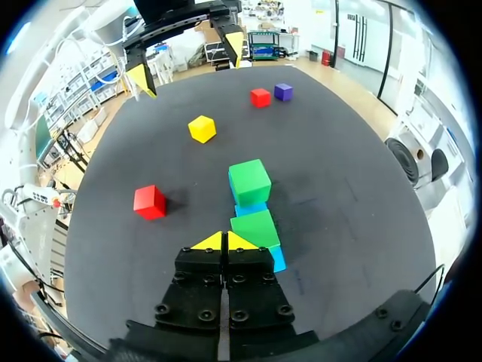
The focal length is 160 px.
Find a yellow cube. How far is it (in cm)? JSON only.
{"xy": [201, 127], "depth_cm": 23.7}
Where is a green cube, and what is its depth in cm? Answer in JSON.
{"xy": [250, 182], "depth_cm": 13.2}
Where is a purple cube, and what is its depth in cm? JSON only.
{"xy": [283, 90], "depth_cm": 29.5}
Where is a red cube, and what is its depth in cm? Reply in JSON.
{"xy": [149, 201], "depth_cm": 16.4}
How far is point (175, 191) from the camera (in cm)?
20.6
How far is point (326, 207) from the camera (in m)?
0.168
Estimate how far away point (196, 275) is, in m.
0.064
